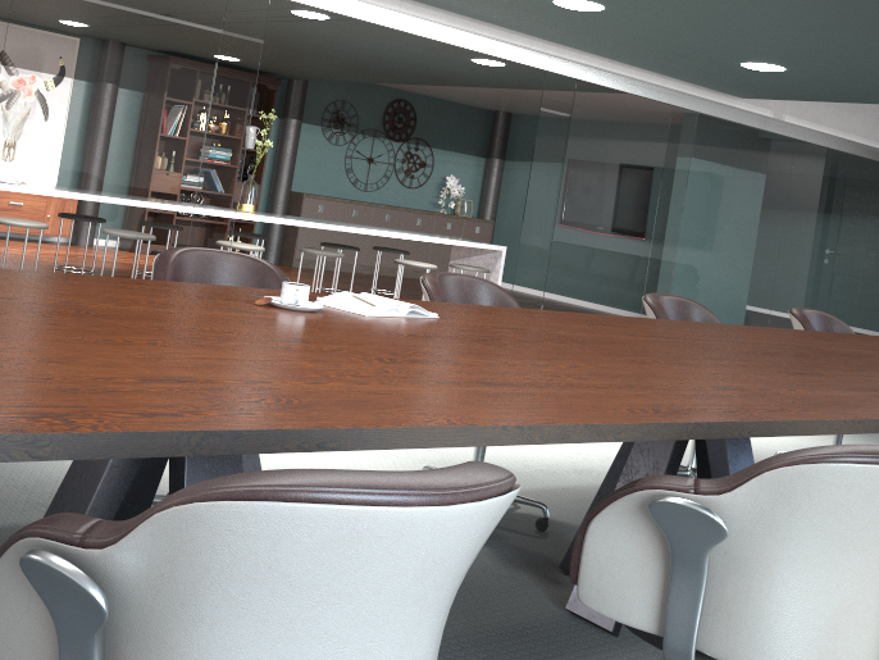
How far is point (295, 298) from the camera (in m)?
2.642
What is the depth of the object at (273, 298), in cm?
264.1
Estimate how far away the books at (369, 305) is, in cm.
289.3
